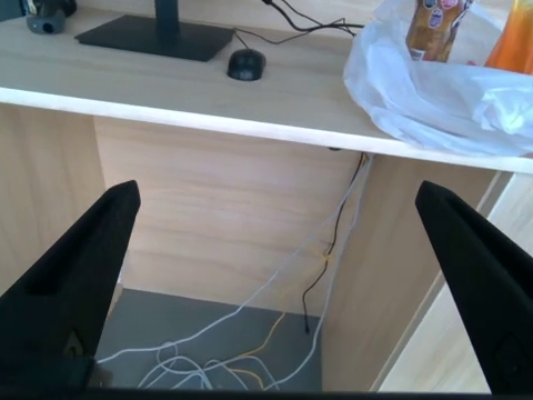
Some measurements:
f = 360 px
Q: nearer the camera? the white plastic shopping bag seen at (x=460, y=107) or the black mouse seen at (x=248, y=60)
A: It looks like the white plastic shopping bag is nearer.
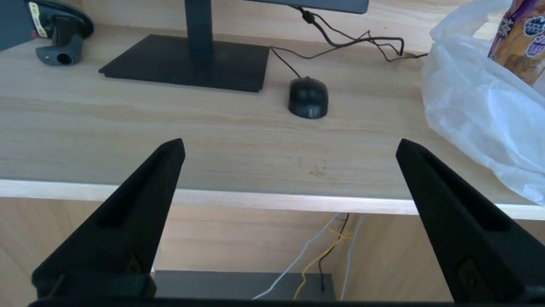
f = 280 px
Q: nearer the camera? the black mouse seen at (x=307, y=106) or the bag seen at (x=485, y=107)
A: It looks like the bag is nearer.
